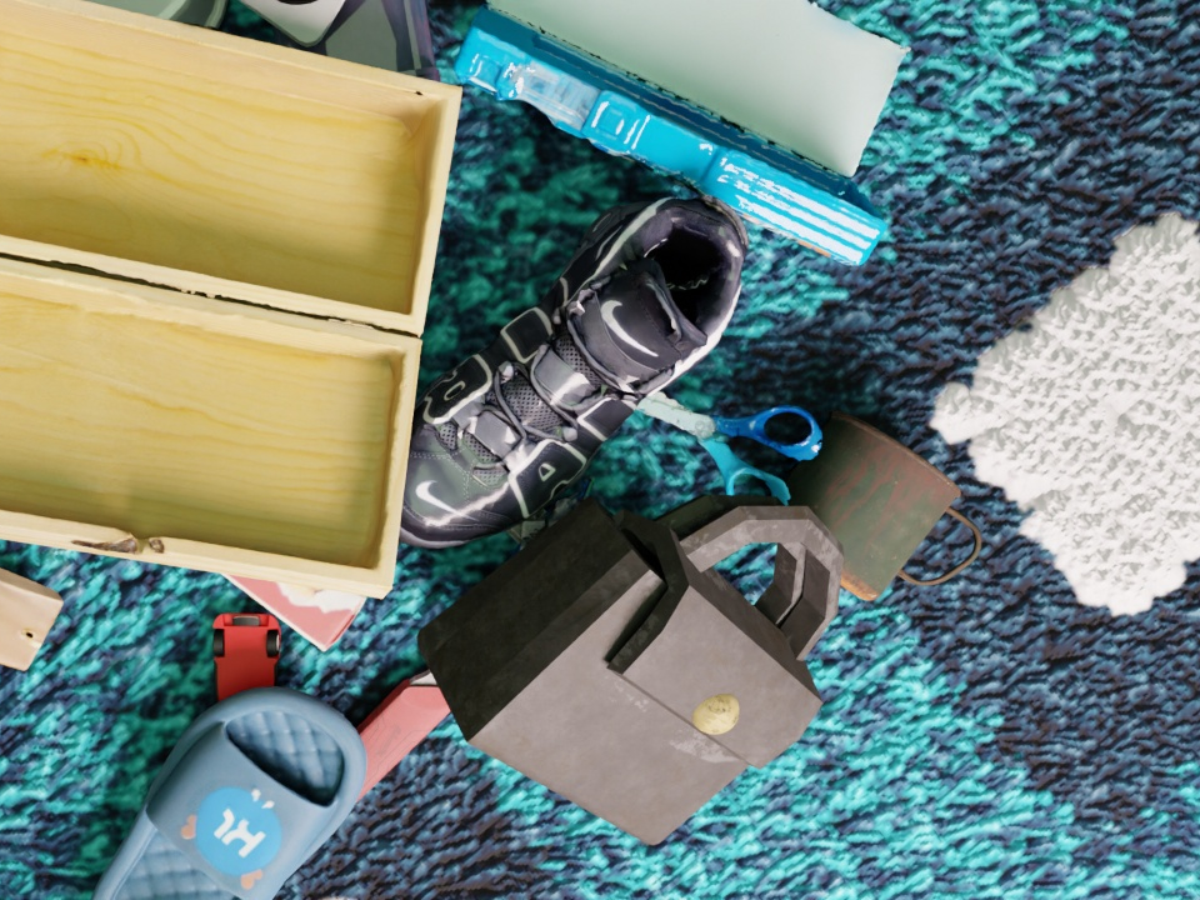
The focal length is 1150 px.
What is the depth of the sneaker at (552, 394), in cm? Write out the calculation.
Edge pixels: (401, 540), (733, 212)
Real size across the view ≈ 24.3 cm
Apparent size = √((733 - 401)² + (540 - 212)²) = 467 px
Distance = focal length × real size / apparent size = 1150 × 24.3 / 467 = 59.8 cm
